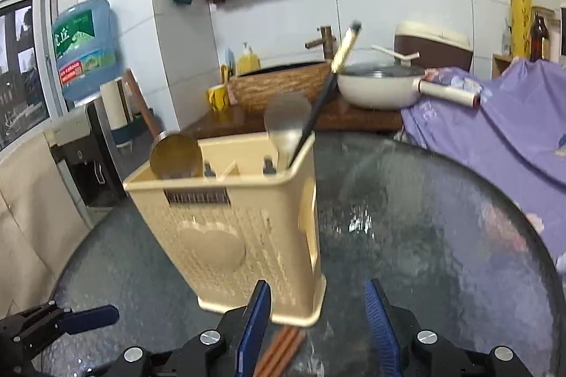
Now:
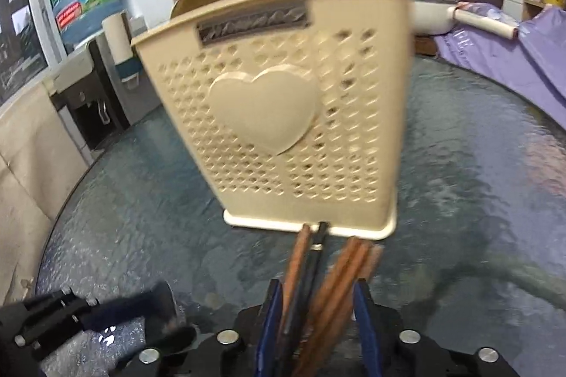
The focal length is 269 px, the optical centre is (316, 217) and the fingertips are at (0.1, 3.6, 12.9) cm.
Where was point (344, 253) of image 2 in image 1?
[277, 339]
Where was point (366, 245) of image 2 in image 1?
[295, 331]
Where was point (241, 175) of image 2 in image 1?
[206, 279]
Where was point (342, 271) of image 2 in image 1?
[273, 353]
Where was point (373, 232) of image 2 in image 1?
[302, 320]
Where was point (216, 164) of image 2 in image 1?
[188, 271]
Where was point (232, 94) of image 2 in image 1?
[192, 235]
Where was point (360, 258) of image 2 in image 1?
[289, 341]
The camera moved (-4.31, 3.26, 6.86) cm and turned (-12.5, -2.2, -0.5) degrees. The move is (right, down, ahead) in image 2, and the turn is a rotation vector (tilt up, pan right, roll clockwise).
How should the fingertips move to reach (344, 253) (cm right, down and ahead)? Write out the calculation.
Same point in image 1: (277, 339)
Lens distortion: small
Without the rotation = (277, 339) rotated by (12.5, 2.2, 0.5) degrees = (289, 273)
Shift in x = 289 - 344 = -55 px
Pixels from centre = 289 - 316 = -27 px
Depth = (focal length * move right - pixels from centre * move ahead) / shift = (269 * (-4.31) - (-27) * 6.86) / (-55) = (-1159.39 - (-185.22)) / (-55) = -974.17 / (-55) = 17.7 cm
Right of the camera = (x - centre x) * depth / focal length = (344 - 316) * 17.7 / 269 = 1.8 cm
Down from the camera = (y - centre y) * depth / focal length = (253 - 217) * 17.7 / 269 = 2.4 cm
From the fingertips = (right, down, depth) - fingertips = (1.8, 2.4, 17.7) - (0.1, 3.6, 12.9) = (1.7, -1.2, 4.8) cm
Between the fingers? no
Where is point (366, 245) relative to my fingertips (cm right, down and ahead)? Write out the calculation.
Same point in image 1: (295, 331)
Lens distortion: small
Without the rotation = (295, 331) rotated by (12.5, 2.2, 0.5) degrees = (306, 266)
Shift in x = 306 - 366 = -60 px
Pixels from centre = 306 - 316 = -10 px
Depth = (focal length * move right - pixels from centre * move ahead) / shift = (269 * (-4.31) - (-10) * 6.86) / (-60) = (-1159.39 - (-68.6)) / (-60) = -1090.79 / (-60) = 18.2 cm
Right of the camera = (x - centre x) * depth / focal length = (366 - 316) * 18.2 / 269 = 3.4 cm
Down from the camera = (y - centre y) * depth / focal length = (245 - 217) * 18.2 / 269 = 1.9 cm
From the fingertips = (right, down, depth) - fingertips = (3.4, 1.9, 18.2) - (0.1, 3.6, 12.9) = (3.3, -1.7, 5.3) cm
Between the fingers? no
